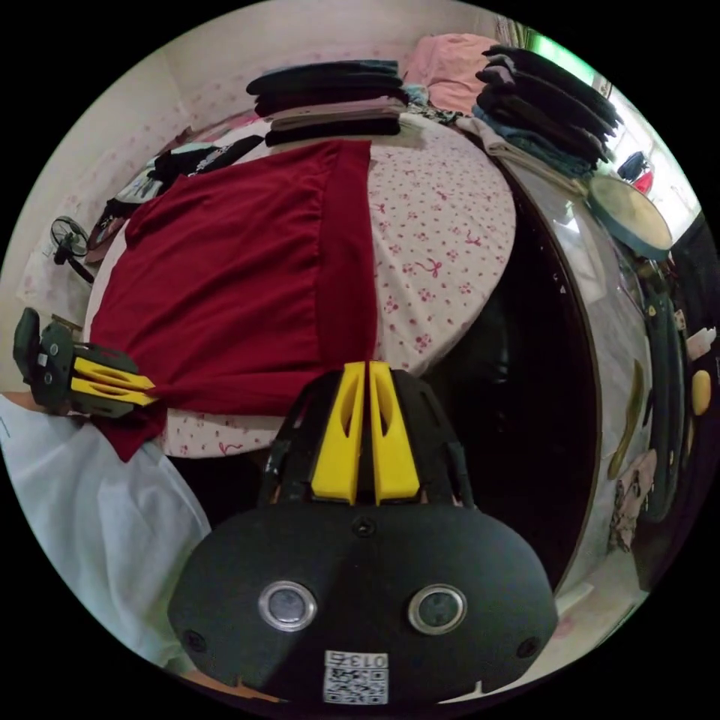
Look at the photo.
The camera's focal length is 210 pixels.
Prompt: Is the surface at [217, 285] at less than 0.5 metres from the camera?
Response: Yes

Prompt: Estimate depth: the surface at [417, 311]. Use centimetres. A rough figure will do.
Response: 22 centimetres, roughly.

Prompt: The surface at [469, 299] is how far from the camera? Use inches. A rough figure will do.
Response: Close to 9 inches.

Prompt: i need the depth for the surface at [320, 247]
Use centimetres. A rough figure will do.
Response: 23 centimetres from the camera.

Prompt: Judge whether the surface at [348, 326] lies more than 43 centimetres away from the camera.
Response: No

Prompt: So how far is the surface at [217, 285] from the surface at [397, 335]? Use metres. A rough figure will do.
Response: Just about 0.25 metres.

